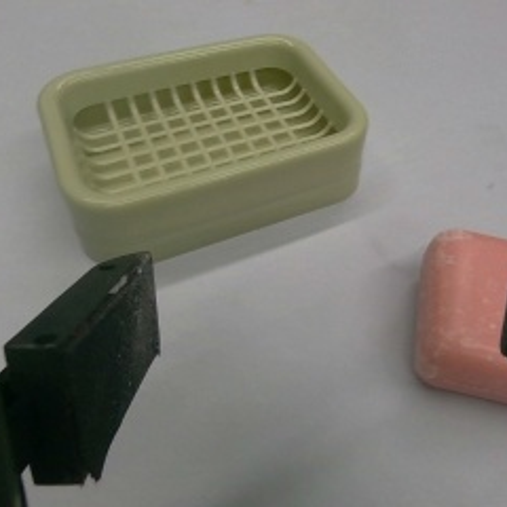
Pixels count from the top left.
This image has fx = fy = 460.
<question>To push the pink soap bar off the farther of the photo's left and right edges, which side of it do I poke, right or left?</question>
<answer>right</answer>
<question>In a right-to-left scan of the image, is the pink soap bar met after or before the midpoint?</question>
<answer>before</answer>
